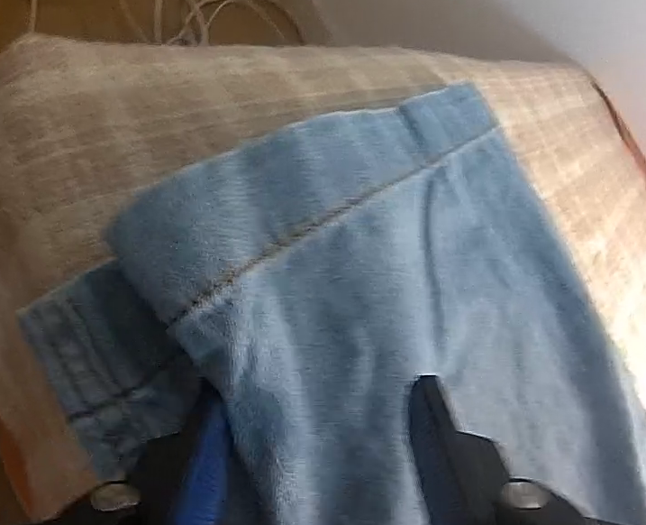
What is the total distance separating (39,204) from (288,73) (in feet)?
0.37

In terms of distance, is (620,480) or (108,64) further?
(620,480)

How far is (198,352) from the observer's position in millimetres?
115

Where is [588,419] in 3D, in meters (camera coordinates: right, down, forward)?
(0.117, 0.070, 0.219)

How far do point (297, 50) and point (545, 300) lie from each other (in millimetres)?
154

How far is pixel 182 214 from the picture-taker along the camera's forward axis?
0.13m

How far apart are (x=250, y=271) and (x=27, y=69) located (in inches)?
3.61

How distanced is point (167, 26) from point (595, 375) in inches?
25.02

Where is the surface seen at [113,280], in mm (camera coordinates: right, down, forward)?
(-48, 4, 122)

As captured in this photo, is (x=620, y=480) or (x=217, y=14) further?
(x=217, y=14)

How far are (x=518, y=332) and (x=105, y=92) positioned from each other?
6.82 inches

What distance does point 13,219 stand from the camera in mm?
126

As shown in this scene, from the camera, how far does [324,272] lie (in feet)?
0.49

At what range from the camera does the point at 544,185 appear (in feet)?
0.99

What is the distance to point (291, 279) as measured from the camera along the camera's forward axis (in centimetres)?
14.0

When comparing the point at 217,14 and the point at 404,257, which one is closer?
the point at 404,257

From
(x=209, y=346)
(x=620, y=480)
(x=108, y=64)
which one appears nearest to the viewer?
(x=209, y=346)

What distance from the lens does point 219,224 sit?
13.2cm

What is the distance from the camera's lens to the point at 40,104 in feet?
0.45

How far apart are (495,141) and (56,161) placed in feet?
0.67

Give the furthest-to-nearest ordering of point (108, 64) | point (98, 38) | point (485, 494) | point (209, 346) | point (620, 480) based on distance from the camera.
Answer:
point (98, 38) > point (620, 480) > point (108, 64) > point (209, 346) > point (485, 494)

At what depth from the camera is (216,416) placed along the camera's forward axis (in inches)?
4.18

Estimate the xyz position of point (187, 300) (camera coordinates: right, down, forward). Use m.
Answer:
(-0.029, 0.008, 0.118)
